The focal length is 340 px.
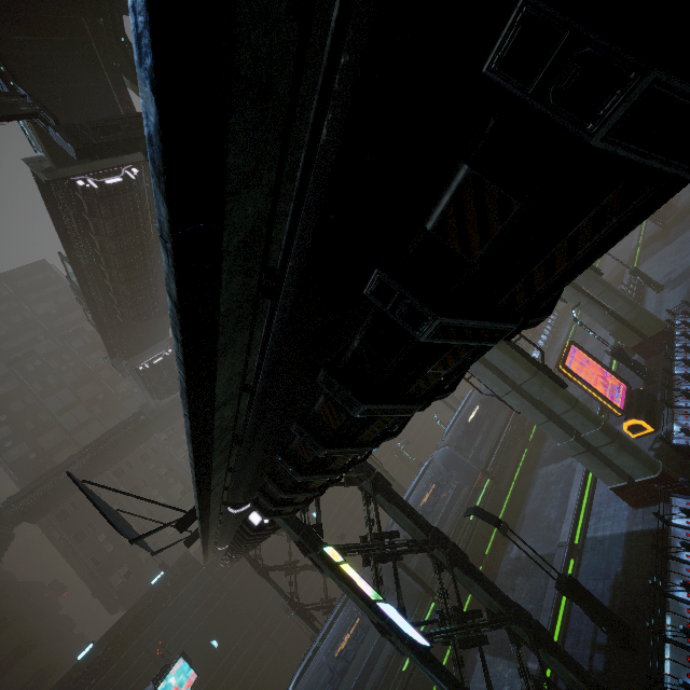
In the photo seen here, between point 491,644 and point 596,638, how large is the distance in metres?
6.80

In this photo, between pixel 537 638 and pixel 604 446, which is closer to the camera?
pixel 537 638

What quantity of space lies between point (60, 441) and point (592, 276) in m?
54.7

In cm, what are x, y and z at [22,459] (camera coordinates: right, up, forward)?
(-3527, -1254, 3769)

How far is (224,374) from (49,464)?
4820 centimetres

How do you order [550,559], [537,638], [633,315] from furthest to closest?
[633,315] > [550,559] > [537,638]

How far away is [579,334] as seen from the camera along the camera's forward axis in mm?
35969

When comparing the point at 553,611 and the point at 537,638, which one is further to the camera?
the point at 553,611

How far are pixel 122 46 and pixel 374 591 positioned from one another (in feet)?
79.7

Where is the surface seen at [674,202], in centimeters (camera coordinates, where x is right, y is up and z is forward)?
(3628, 1573, 3800)

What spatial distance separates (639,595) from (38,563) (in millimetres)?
94032

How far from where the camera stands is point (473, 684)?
15.5m

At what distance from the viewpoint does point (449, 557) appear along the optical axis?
10.2 m

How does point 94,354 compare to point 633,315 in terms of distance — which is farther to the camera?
point 94,354

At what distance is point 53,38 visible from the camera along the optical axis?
51.3ft

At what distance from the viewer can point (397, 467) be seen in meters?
40.6

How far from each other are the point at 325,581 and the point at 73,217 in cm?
2526

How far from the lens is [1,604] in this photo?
32875 millimetres

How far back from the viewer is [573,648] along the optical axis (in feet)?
38.7

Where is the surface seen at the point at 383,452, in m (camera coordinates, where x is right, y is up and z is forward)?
(4.53, -12.70, 40.84)

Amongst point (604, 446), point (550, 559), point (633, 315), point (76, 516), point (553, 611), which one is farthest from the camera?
point (76, 516)

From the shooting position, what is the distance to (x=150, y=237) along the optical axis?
22.6 metres

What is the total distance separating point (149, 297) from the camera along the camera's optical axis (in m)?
25.8
